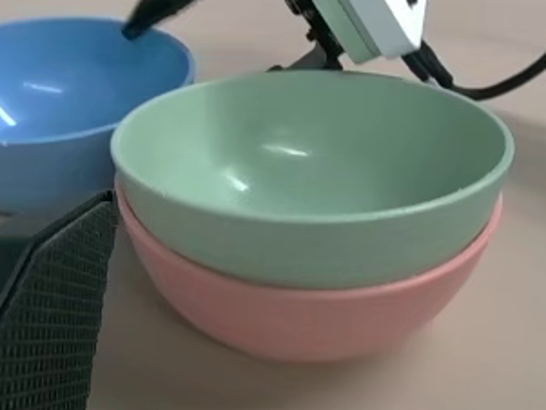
The estimated distance from point 488,234 to the pink bowl at 303,302 is 65 mm.
The distance from the camera to point 256,198 comes out to 298 mm.
Along the camera's viewing axis, the pink bowl at 303,302 is 202 mm out.
Going straight from point 432,405 to point 196,380 covers 74 mm.
For point 229,218 versus point 196,380, the deeper object is point 196,380.
The estimated depth of point 312,380 from the camera is 236 mm.
The range from the camera to point 432,405 is 227 mm.
Point 488,234 has a depth from the camera of 224 mm.
